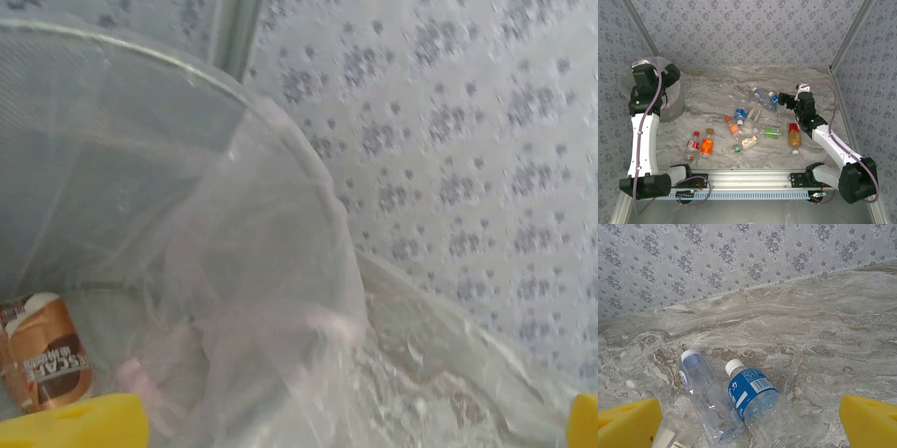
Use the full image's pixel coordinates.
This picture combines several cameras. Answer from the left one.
Laterally, the brown-labelled bottle at (42,353) lies away from the gripper tips by 255 millimeters to the left.
Only counting the approach direction, the brown-labelled bottle at (42,353) is forward of the fingertip plane by 203 millimeters.
